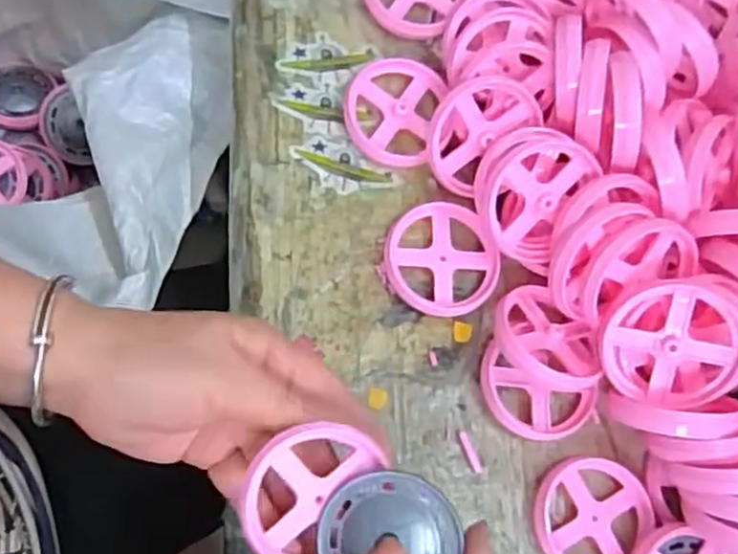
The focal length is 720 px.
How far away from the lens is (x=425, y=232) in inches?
16.63

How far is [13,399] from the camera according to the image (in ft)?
0.969

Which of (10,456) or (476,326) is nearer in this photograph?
(10,456)

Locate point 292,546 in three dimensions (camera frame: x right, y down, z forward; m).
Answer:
(-0.032, 0.113, 0.292)

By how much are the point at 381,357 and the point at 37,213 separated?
0.732ft

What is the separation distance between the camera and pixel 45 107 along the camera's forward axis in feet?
1.920

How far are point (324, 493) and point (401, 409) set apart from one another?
10.4 cm

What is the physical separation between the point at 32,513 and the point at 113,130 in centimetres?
22.8

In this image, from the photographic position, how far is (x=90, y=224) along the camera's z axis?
42.6 centimetres

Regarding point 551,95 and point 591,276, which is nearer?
point 591,276

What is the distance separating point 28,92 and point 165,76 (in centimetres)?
20.1

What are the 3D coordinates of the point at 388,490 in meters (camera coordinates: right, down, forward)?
(0.008, 0.087, 0.290)

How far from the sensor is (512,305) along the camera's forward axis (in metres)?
0.405

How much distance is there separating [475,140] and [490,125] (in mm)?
11

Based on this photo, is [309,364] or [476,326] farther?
[476,326]

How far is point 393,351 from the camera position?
396mm

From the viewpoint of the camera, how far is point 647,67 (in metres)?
0.427

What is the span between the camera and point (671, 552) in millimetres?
378

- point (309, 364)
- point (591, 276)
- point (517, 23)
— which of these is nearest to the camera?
point (309, 364)

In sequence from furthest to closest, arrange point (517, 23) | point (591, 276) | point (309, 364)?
1. point (517, 23)
2. point (591, 276)
3. point (309, 364)

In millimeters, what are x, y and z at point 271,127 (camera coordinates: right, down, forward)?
(-57, -85, 421)

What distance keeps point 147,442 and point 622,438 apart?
0.876 ft

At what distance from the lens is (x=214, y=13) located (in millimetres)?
487
